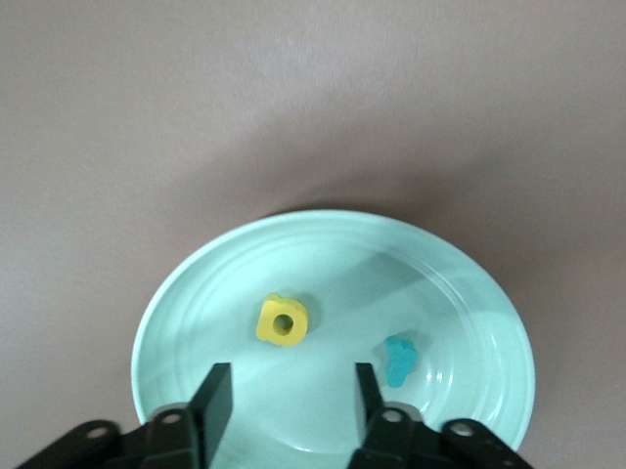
How far back from the lens is the green plate seen at [177, 313]?
(A) 31 cm (B) 19 cm
B
What's the as-the-crow-flies distance from the point at [2, 219] to the green plate seen at [177, 313]?
(A) 18 cm (B) 10 cm
B
is the camera less than 10 cm away from the point at [124, 276]
(A) No (B) Yes
A
